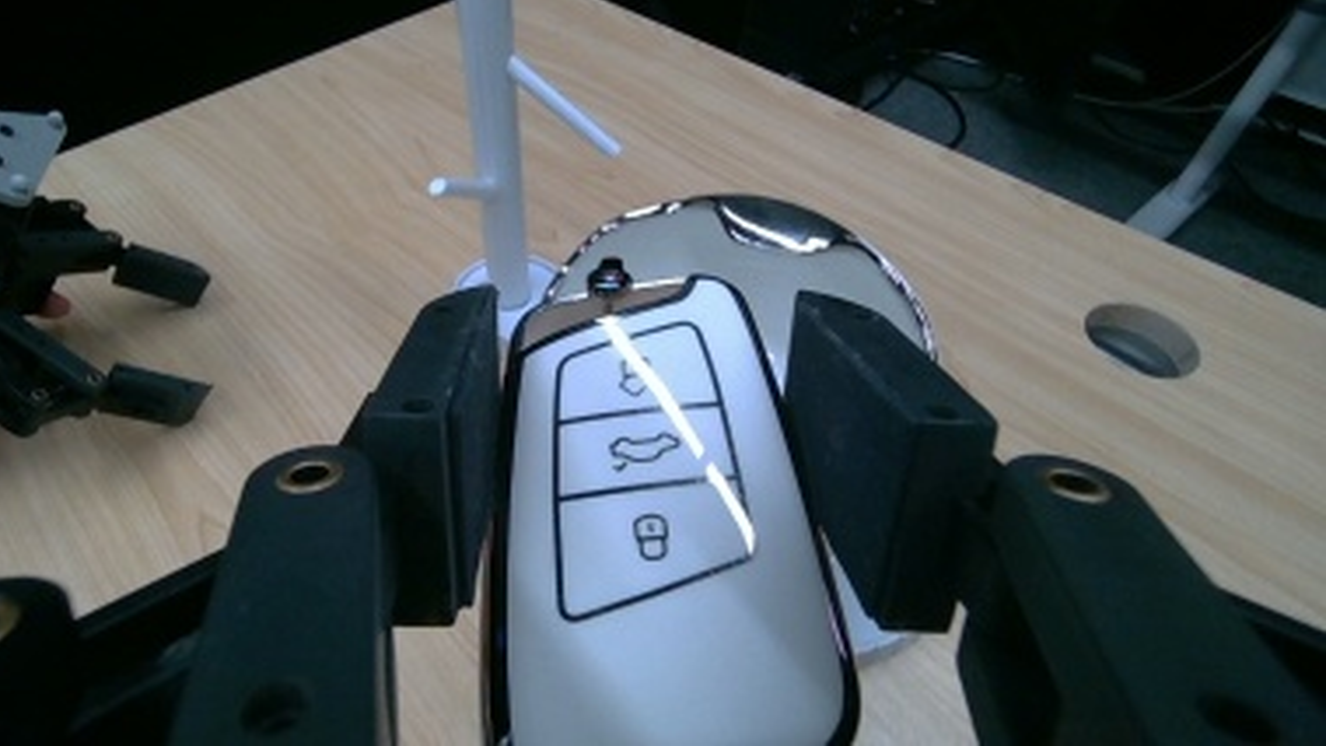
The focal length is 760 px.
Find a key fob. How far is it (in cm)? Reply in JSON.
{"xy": [663, 635], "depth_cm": 8.3}
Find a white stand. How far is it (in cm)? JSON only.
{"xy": [1184, 194], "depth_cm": 142.3}
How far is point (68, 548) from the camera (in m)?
0.30
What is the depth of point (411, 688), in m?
0.26
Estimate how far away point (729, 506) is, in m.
0.09
